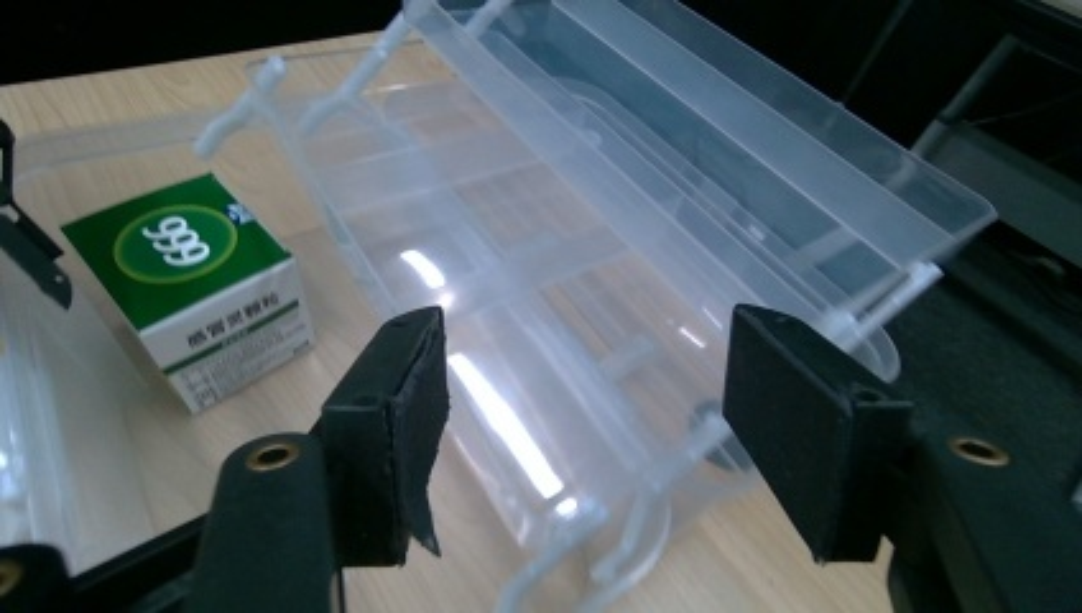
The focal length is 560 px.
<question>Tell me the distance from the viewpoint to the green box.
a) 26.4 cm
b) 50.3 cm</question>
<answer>a</answer>
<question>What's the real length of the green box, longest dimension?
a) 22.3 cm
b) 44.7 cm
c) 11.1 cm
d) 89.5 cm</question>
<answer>c</answer>
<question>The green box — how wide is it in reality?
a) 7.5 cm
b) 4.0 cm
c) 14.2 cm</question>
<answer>a</answer>
